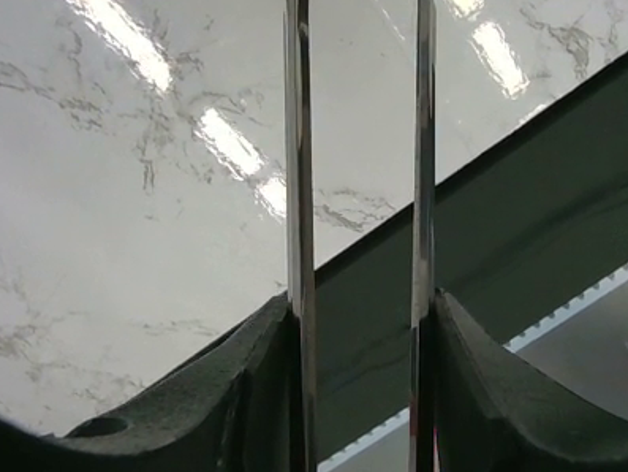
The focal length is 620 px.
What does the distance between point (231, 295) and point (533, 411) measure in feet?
0.918

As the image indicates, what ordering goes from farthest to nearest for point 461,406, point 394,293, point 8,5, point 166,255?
point 394,293 > point 166,255 > point 8,5 > point 461,406

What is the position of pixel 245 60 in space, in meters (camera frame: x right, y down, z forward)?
(-0.030, -0.079, 0.284)

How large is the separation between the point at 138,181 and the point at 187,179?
2.3 cm

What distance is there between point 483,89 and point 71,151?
0.653 feet

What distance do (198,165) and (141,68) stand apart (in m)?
0.052

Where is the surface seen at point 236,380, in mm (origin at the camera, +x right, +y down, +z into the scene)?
(-11, 21, 92)

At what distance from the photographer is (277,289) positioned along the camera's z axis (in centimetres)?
35.0

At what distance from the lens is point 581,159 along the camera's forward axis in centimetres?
32.6

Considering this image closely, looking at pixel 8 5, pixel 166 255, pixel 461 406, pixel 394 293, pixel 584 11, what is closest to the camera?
pixel 461 406

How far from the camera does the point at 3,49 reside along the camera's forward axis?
0.270 meters

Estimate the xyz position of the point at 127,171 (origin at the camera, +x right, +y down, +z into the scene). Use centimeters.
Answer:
(-8.9, -3.1, 30.4)

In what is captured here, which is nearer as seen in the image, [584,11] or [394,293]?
[584,11]

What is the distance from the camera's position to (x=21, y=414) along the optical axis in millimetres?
371

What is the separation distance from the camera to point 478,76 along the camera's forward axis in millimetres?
300

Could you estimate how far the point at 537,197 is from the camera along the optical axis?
1.098ft

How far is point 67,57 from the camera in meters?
0.275

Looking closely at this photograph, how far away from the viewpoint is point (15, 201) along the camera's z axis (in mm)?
305

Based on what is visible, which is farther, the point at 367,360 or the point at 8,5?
the point at 367,360

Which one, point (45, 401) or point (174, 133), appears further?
point (45, 401)

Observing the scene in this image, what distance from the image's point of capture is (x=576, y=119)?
31.5 centimetres

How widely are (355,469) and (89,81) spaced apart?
30.3 centimetres

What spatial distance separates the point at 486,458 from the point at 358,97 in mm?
246
